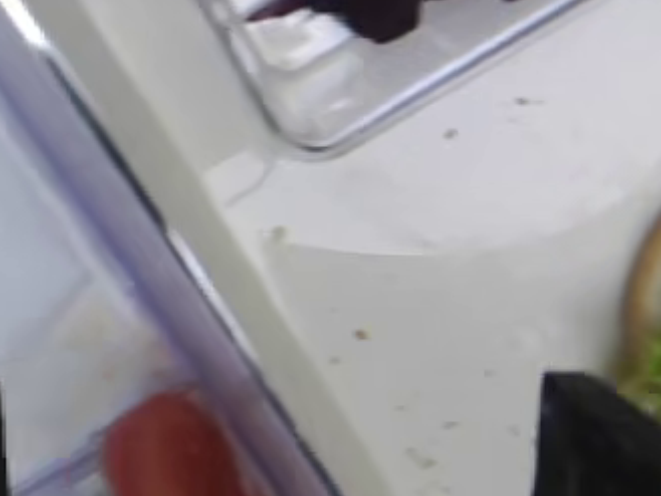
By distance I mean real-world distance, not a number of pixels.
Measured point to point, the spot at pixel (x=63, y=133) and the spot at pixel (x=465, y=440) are 0.126 meters apart.
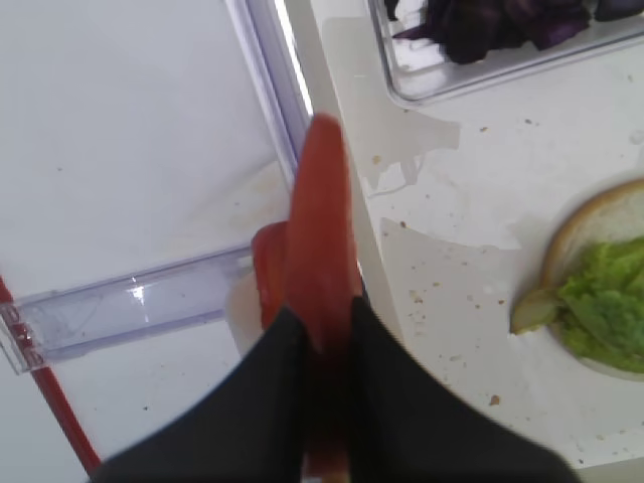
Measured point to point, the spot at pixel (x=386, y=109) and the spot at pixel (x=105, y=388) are 0.210 meters apart.
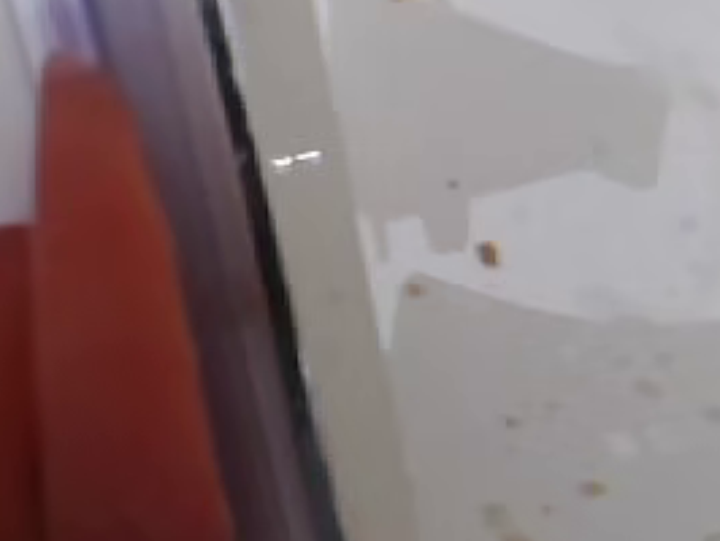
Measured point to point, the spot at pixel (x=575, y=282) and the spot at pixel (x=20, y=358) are 0.074 meters apart.
